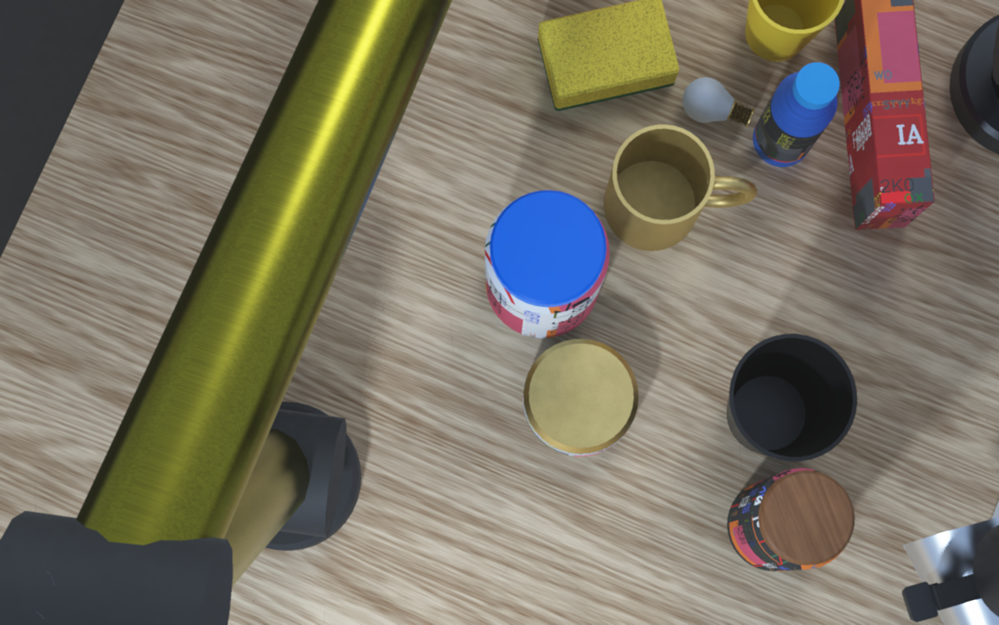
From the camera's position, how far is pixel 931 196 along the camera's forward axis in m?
1.21

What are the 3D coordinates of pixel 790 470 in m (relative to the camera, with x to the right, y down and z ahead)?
(0.195, 0.106, 1.131)

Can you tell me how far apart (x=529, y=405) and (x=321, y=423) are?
170 millimetres

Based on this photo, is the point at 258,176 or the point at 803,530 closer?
the point at 258,176

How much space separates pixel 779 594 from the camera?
1246 millimetres

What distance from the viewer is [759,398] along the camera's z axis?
1266 mm

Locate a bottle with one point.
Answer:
[797, 115]

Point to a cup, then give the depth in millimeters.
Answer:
[791,398], 1266 millimeters

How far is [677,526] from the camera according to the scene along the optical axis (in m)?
1.25

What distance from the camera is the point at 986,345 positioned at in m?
1.28

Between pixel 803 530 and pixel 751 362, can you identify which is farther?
pixel 751 362

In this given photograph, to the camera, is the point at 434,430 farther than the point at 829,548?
Yes

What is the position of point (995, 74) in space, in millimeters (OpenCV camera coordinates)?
(355, -170, 1203)

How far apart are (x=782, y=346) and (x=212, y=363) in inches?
21.66

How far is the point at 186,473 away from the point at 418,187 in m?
0.60

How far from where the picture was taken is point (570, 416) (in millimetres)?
1232

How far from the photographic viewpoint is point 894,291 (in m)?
1.28

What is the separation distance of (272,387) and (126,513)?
3.51 inches

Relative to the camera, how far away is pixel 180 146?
1.30 m
